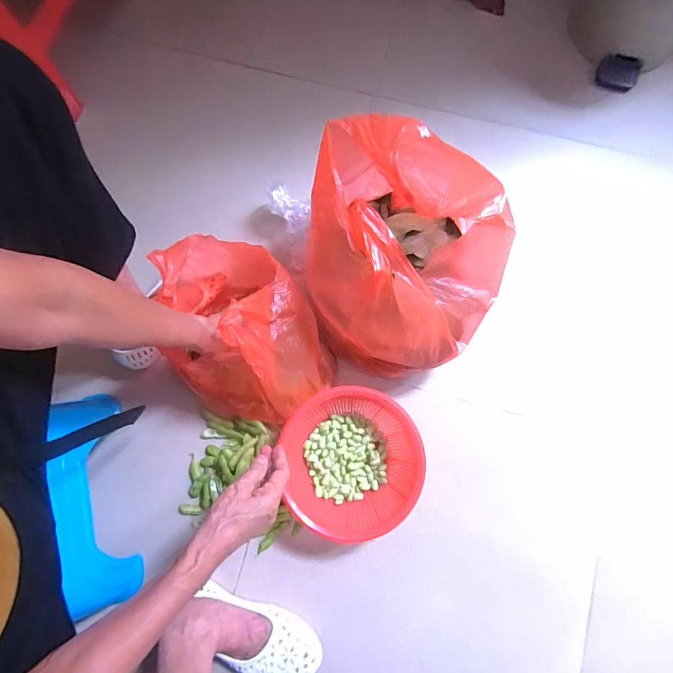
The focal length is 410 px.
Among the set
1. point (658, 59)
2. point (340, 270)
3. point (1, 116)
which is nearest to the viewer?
point (1, 116)

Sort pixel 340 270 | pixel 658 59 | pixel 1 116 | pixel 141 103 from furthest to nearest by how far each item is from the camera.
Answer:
1. pixel 141 103
2. pixel 658 59
3. pixel 340 270
4. pixel 1 116

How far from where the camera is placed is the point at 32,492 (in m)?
0.381

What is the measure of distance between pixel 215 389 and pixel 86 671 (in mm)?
332

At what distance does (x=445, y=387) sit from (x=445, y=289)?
16.6 cm

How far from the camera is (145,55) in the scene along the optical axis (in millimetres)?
786

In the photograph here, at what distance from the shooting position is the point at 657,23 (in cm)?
65.6

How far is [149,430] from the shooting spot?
62.8cm

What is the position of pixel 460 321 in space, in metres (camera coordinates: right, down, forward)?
(0.173, -0.020, 0.571)

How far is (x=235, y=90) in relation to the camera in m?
0.820

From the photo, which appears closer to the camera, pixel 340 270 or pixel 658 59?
pixel 340 270

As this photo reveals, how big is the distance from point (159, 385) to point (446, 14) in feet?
2.844

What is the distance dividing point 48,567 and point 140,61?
86.3 cm

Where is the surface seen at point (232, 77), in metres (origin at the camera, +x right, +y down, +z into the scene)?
(-0.202, -0.504, 0.797)

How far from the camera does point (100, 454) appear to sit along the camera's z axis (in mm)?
620

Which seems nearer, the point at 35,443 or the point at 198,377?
the point at 35,443

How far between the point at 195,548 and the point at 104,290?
24.6cm

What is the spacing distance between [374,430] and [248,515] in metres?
0.256

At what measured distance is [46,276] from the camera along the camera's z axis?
310mm

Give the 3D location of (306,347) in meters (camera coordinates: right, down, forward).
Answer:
(-0.042, 0.015, 0.575)

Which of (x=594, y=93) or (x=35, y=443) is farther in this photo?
(x=594, y=93)

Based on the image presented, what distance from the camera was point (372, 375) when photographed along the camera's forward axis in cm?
63.6

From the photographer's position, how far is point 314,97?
79.1 centimetres
